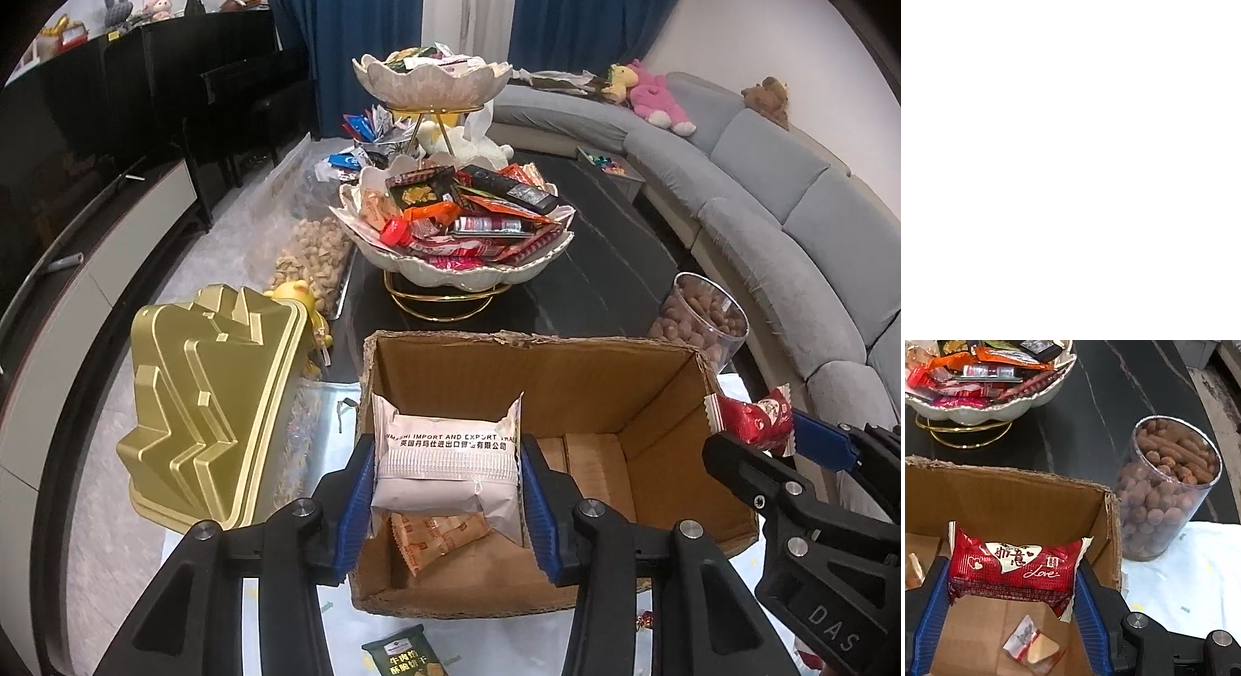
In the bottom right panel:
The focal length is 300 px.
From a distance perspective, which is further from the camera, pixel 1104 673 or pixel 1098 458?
pixel 1098 458

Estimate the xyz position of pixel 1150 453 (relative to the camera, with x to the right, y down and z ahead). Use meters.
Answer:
(0.087, -0.058, 0.322)

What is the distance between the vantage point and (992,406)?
31.7cm

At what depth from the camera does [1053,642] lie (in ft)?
0.92

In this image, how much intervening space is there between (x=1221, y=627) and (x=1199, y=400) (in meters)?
0.44

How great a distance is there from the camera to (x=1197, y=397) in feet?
1.87

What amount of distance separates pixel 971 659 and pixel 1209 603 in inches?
10.99

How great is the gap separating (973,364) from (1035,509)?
22.3 centimetres

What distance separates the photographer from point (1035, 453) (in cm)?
42.3

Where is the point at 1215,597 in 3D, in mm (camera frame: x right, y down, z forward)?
(185, 113, 340)

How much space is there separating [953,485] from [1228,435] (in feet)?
4.07

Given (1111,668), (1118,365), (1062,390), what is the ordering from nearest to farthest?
(1111,668), (1062,390), (1118,365)

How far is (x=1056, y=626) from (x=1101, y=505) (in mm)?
143

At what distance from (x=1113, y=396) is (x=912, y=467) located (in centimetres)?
41.1

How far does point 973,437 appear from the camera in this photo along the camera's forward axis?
420 millimetres

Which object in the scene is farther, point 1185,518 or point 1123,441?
point 1123,441

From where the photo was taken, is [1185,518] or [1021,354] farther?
[1021,354]

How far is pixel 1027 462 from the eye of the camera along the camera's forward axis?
41.2 cm

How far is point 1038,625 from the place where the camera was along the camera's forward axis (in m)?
0.29

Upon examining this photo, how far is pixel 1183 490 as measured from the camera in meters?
0.25

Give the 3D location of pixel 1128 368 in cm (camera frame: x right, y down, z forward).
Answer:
(12.7, -28.8, 58.4)

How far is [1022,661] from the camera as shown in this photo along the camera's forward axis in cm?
26.6

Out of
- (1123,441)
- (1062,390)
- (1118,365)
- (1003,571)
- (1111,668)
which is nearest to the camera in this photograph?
(1111,668)
